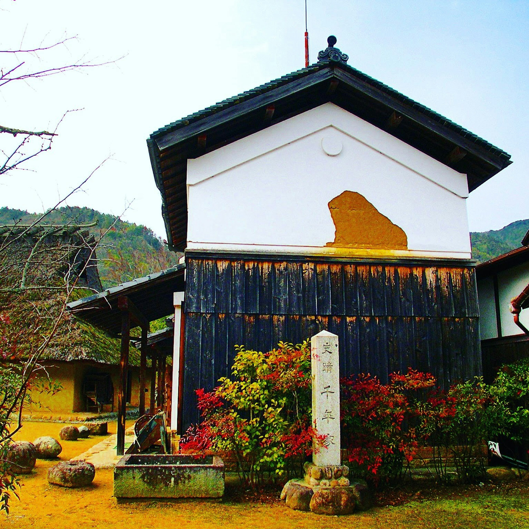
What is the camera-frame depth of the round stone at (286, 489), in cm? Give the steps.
Opposite edges: (292, 479), (281, 499)
Physical span parallel to the image plane ≈ 34.8 cm
Span in pixels = sqrt((292 - 281)^2 + (499 - 479)^2) = 23 px
Focal length ≈ 480 px
Distance = focal length * physical span / span in pixels = 480 * 34.8 / 23 = 726.3 cm
